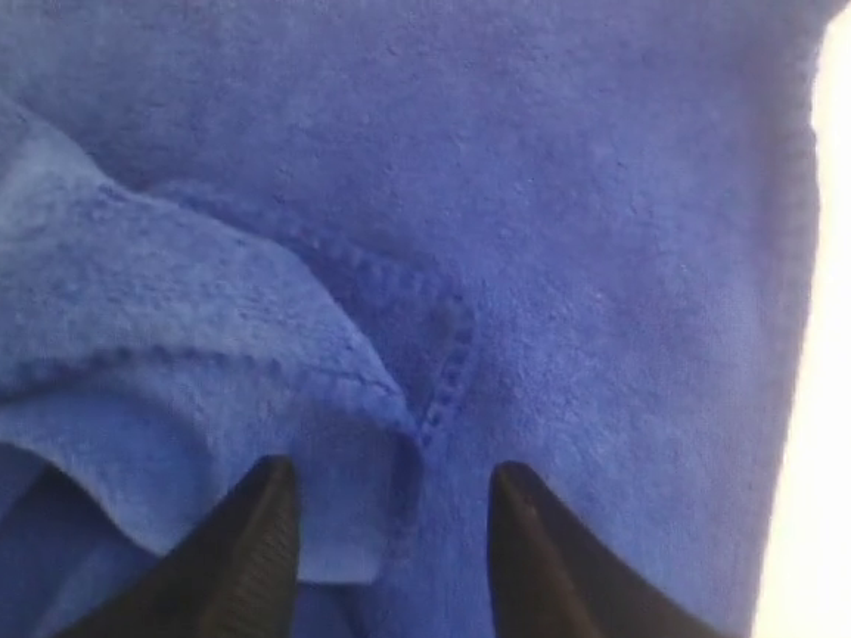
[request] Distance and direction, both horizontal and vertical, from the gripper's aim to the blue towel at pixel <512, 227>, in m?
[reply] The in-plane displacement between the gripper axis and the blue towel at pixel <512, 227> amounts to 0.027 meters to the right and 0.037 meters up.
[request] Distance from the jaw tips to the blue towel at pixel <512, 227> along the approach axis, in m?
[reply] The forward offset of the blue towel at pixel <512, 227> from the gripper's fingertips along the approach axis is 0.049 meters.
